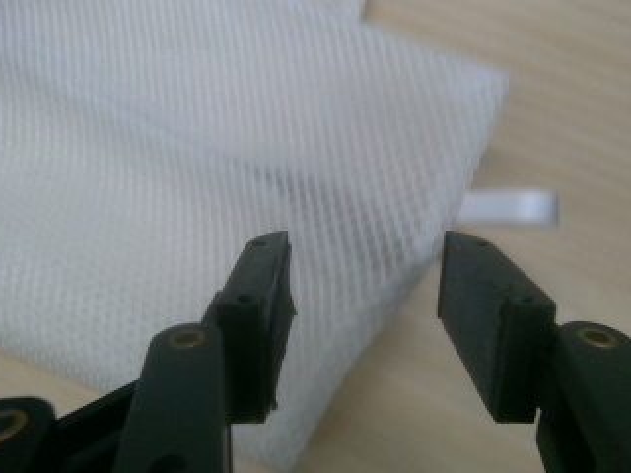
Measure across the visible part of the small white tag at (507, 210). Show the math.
True size ≈ 1.3 cm
Opposite edges: (507, 190), (507, 223)
Size in pixels = 223 - 190 = 33 px
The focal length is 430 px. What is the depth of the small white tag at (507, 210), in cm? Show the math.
Distance from the camera = focal length · true size / size in pixels = 430 · 1.3 / 33 = 16.9 cm
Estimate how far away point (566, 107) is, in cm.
17.3
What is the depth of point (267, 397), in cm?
7.4
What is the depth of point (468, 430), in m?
0.151
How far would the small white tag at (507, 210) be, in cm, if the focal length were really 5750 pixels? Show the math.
Distance from the camera = focal length · true size / size in pixels = 5750 · 1.3 / 33 = 226.5 cm
